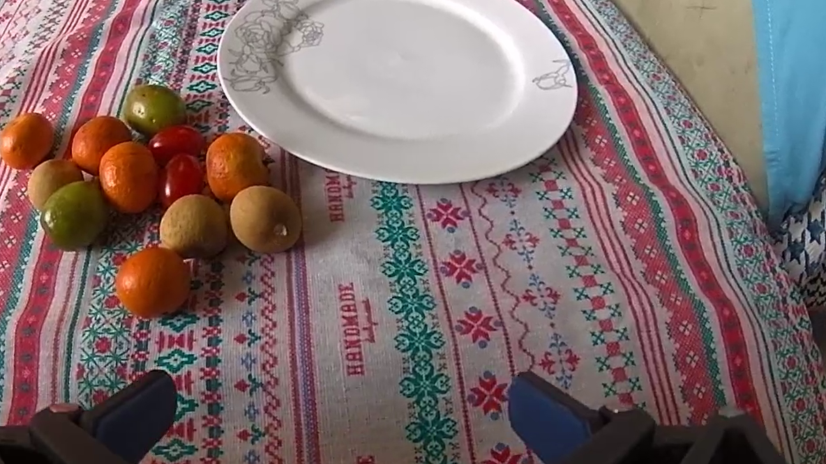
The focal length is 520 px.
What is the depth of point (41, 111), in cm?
27.1
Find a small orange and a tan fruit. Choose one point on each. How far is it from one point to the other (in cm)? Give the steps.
Small orange: pixel (154, 277), depth ≈ 18.6 cm
Tan fruit: pixel (193, 227), depth ≈ 20.2 cm
Offset across the image ≈ 2.2 cm
Depth offset = 20.2 − 18.6 = 1.6 cm
Straight-line distance = √(offset across the image² + depth offset²) = √(2.2² + 1.6²) = 2.7 cm
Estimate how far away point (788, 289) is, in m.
0.206
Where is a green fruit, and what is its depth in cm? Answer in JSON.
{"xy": [72, 217], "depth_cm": 20.2}
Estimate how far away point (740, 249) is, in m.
0.216
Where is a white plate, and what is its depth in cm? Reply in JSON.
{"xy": [391, 73], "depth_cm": 27.9}
